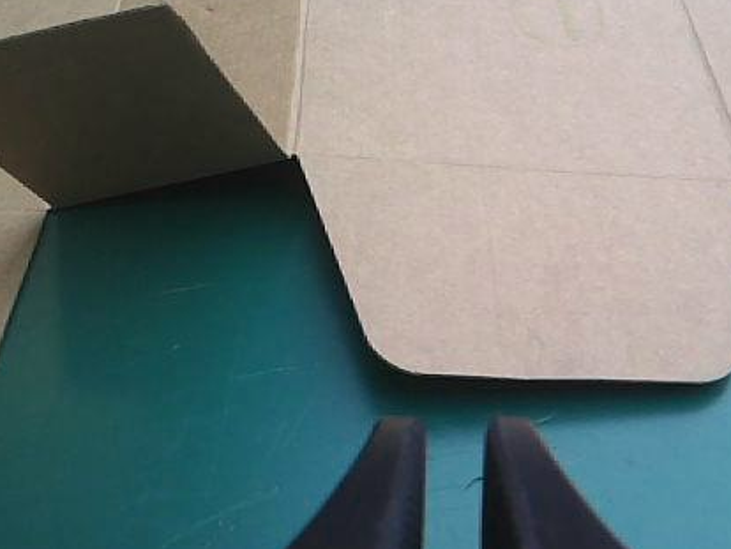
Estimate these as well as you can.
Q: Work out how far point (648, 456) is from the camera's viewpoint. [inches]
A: Around 10.4 inches
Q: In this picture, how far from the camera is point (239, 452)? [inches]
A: Around 10.9 inches
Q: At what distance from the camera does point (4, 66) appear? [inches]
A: Around 10.4 inches
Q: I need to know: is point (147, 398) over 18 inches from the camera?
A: No
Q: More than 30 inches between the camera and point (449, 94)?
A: No
